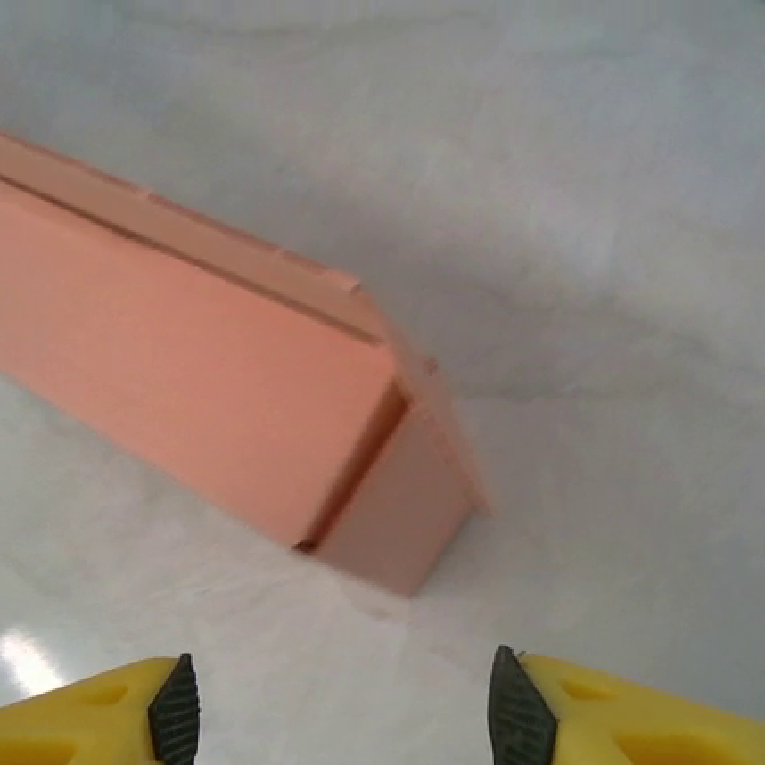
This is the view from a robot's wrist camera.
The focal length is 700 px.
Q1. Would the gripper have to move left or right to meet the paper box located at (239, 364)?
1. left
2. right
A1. 1.

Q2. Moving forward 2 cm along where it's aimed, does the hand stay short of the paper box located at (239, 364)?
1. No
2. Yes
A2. 2.

